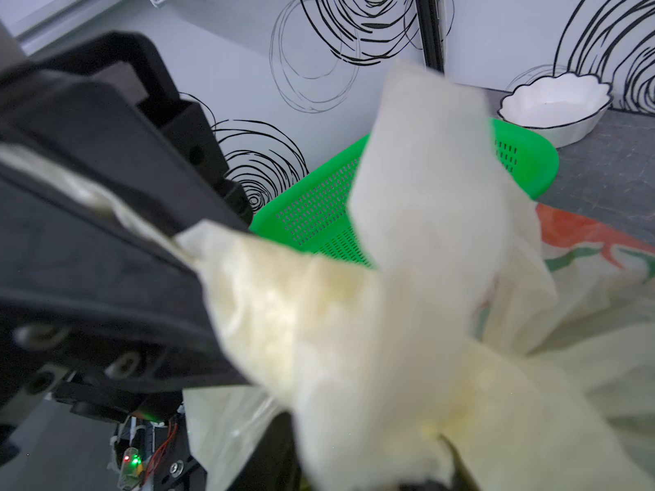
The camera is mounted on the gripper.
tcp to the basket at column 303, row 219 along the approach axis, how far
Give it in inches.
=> Something like 14.3 in.
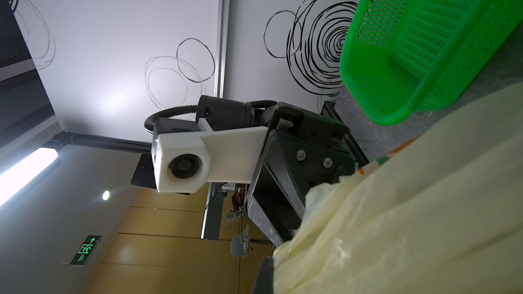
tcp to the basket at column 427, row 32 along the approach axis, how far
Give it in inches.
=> Something like 13.3 in.
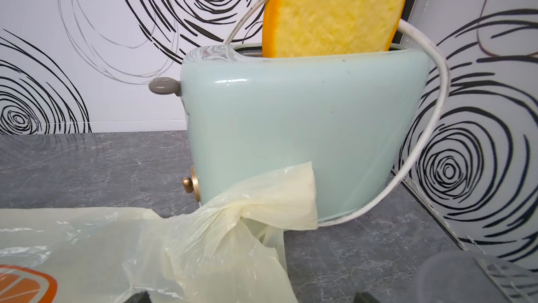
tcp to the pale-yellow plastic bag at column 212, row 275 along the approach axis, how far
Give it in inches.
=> Something like 1.5 in.
